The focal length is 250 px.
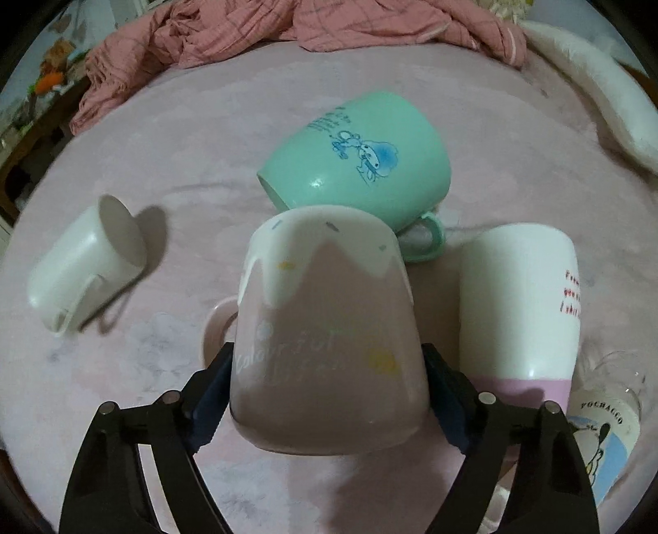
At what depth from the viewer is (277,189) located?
0.114m

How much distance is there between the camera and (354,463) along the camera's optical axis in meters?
0.111

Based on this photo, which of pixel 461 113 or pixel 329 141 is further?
pixel 461 113

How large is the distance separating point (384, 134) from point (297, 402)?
0.394 ft

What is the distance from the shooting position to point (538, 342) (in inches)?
2.94

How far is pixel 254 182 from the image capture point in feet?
0.679

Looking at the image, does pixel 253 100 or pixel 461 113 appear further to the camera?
pixel 253 100

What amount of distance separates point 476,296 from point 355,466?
0.110 meters

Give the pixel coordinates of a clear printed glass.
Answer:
(609,423)

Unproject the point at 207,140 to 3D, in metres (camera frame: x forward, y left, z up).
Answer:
(0.246, 0.147, 0.165)

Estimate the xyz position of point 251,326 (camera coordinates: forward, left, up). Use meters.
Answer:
(0.083, 0.027, -0.017)

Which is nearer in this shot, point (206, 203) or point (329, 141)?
point (329, 141)

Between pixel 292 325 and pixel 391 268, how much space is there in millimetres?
45

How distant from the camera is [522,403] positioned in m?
0.070

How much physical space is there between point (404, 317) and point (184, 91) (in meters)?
0.568

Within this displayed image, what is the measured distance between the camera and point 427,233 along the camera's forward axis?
16.4cm

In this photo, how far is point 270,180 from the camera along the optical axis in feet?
0.381

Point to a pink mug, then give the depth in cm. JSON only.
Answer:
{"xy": [325, 349], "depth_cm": 7.4}

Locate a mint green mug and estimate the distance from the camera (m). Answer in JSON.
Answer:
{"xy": [362, 160], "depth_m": 0.108}

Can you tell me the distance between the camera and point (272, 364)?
73 millimetres
